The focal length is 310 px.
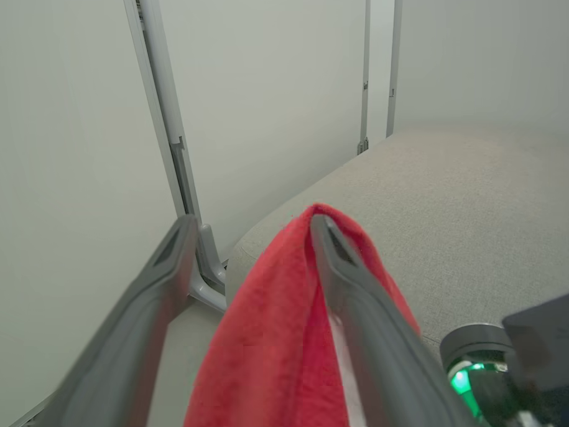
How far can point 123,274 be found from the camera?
0.66m

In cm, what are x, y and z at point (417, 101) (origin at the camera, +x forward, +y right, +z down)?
(125.4, 54.3, -45.9)

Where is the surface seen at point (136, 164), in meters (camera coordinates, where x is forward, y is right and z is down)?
(0.619, -0.315, -0.106)

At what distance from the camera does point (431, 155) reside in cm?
89.9

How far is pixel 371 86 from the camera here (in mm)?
1318

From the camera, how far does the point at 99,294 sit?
630 millimetres

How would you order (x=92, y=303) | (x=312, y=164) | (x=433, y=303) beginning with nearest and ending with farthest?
(x=433, y=303)
(x=92, y=303)
(x=312, y=164)

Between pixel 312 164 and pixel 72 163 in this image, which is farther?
pixel 312 164

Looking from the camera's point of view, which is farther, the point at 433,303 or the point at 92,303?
the point at 92,303

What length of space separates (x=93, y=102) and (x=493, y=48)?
120.6 cm

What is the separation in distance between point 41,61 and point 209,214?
1.619 feet

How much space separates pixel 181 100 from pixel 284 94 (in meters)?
0.37

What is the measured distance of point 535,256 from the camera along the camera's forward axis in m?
0.48

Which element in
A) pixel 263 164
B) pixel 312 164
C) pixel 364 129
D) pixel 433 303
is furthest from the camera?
pixel 364 129

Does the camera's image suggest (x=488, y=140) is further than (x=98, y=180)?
Yes

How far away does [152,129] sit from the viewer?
62.5 centimetres

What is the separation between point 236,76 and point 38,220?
21.68 inches

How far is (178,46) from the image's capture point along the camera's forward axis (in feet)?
2.02

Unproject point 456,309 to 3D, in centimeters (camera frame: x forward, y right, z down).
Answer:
(40.3, 21.9, 12.2)

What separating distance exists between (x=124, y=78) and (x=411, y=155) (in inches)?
29.96

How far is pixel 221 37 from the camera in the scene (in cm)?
69.2

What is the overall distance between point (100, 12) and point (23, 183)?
0.33 metres

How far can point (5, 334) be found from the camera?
50.2cm
